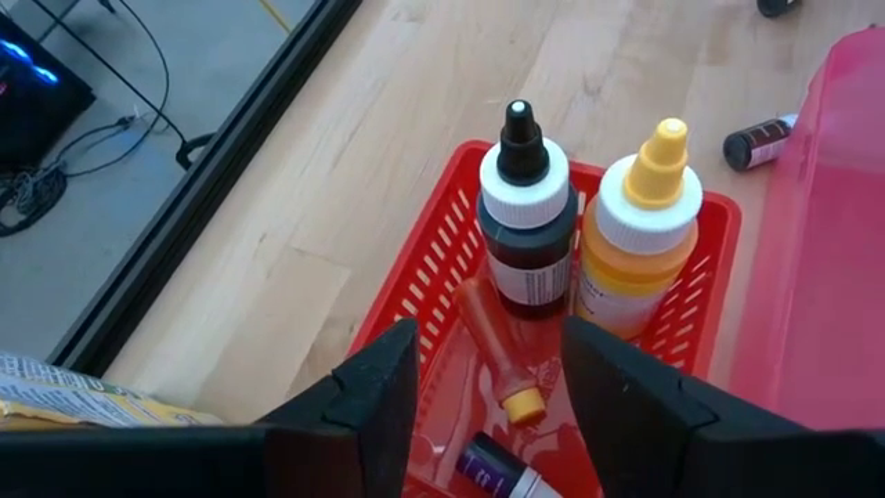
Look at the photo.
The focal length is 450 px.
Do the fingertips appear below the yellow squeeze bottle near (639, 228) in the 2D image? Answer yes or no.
yes
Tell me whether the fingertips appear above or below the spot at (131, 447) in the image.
above
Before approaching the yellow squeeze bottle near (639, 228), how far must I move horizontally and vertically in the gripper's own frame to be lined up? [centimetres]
right 4.1 centimetres; up 2.1 centimetres
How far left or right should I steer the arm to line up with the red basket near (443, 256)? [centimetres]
left 1.2 centimetres
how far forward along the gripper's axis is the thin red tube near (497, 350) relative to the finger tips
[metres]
0.069 metres
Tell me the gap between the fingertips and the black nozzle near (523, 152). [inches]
1.9 inches
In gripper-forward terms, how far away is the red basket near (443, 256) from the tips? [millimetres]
90 millimetres
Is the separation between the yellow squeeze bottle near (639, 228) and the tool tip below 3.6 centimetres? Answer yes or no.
no
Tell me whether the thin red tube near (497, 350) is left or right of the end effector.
right
